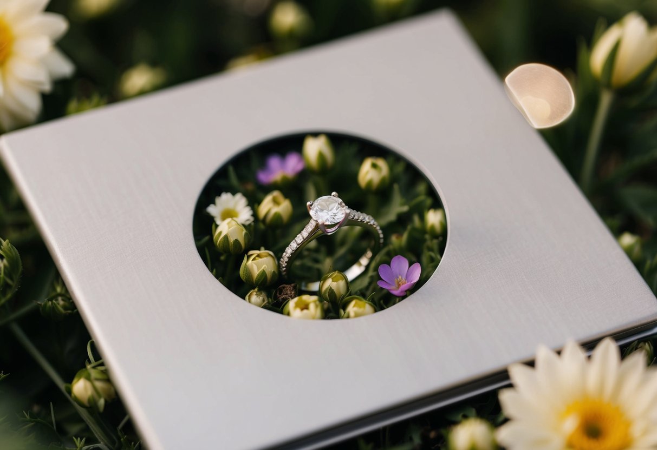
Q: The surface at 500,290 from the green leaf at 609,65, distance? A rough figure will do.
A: 3 inches
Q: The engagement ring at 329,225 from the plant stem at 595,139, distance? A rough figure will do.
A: 3 inches
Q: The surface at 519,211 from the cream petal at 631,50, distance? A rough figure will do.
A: 2 inches
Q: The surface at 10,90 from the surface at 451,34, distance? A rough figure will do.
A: 4 inches
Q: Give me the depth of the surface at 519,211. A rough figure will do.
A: 9 inches
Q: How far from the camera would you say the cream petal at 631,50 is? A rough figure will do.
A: 9 inches
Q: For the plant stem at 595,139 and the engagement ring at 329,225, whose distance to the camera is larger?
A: The plant stem
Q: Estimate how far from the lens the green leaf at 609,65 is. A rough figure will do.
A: 10 inches
